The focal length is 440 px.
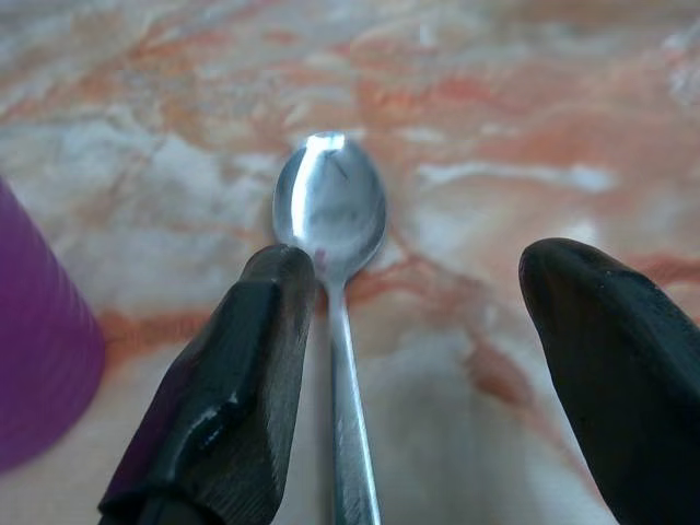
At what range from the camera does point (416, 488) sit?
0.349 feet

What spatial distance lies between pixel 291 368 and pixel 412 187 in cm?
11.9

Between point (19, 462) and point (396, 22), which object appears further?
point (396, 22)

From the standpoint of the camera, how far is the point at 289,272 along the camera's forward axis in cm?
8.2

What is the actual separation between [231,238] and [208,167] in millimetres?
50

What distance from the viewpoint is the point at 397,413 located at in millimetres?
119

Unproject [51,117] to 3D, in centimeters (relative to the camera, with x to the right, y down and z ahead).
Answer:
(-16.5, -7.9, 24.3)

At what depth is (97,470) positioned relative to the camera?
4.56 inches

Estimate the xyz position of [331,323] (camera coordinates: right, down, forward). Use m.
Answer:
(-0.006, 0.020, 0.137)

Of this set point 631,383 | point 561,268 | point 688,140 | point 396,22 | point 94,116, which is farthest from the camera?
point 396,22

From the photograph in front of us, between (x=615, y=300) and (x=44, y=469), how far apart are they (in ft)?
0.460

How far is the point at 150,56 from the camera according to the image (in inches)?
11.21

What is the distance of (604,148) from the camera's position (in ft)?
0.614

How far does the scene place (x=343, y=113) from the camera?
22.1 centimetres

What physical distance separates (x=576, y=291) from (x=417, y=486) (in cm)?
6.2

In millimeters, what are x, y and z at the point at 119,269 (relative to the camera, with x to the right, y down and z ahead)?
(-85, 4, 162)

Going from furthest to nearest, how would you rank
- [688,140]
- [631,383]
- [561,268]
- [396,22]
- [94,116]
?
[396,22]
[94,116]
[688,140]
[561,268]
[631,383]

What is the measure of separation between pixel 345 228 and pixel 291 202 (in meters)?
0.022

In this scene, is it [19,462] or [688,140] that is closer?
[19,462]

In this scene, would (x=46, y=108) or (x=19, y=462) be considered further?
(x=46, y=108)

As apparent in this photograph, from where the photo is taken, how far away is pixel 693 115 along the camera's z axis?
0.198 meters

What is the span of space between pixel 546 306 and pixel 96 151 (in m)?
0.217

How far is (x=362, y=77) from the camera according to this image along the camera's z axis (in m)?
0.245
